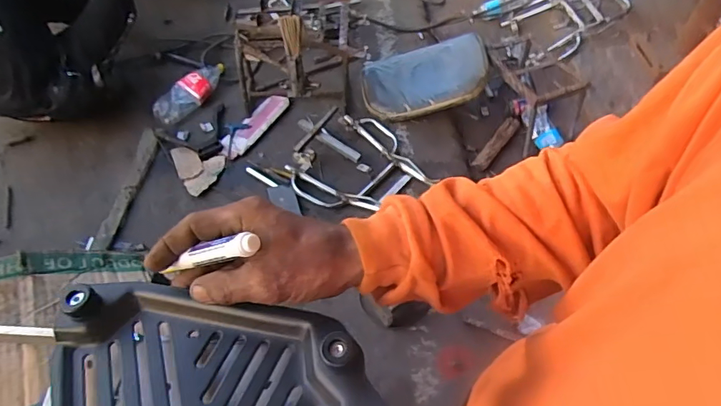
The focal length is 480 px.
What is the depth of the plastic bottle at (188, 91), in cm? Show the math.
Edge pixels: (157, 122), (221, 63)
Physical span ≈ 32.8 cm
Span in pixels = √((221 - 157)² + (122 - 63)²) = 87 px
Distance = focal length · physical span / span in pixels = 480 · 32.8 / 87 = 181.0 cm
